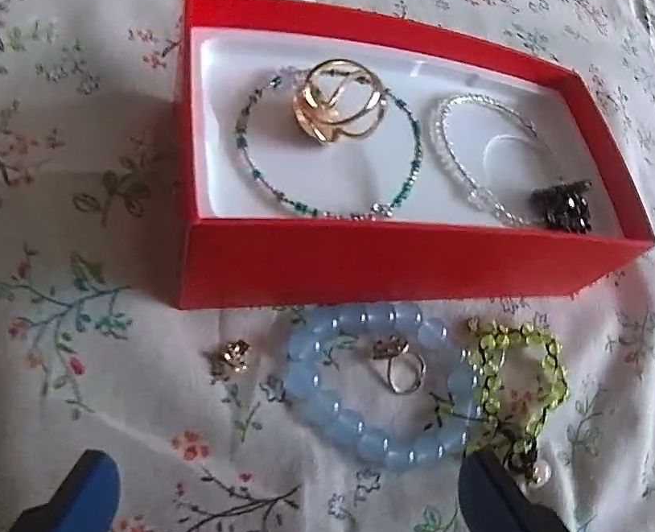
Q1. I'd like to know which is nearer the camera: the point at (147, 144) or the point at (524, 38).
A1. Of the point at (147, 144) and the point at (524, 38), the camera is closer to the point at (147, 144).

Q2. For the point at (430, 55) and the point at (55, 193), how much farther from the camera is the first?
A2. The point at (430, 55) sits deeper in the scene than the point at (55, 193), by 3.5cm.

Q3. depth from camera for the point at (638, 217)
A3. The depth of the point at (638, 217) is 18.0cm.

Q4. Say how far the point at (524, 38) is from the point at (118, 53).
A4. Between the point at (524, 38) and the point at (118, 53), the distance is 24.8cm.

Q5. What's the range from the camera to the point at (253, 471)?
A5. The range from the camera to the point at (253, 471) is 14.4cm.

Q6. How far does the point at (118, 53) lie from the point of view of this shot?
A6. Along the camera's viewing axis, the point at (118, 53) is 18.8cm out.

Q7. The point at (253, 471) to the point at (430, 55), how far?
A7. The point at (253, 471) and the point at (430, 55) sit about 17.0cm from each other.

